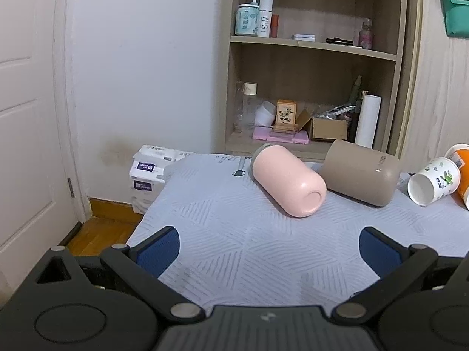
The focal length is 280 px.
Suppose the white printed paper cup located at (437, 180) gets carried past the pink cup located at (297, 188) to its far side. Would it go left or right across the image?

left

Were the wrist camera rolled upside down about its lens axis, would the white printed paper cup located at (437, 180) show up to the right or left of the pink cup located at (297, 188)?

left

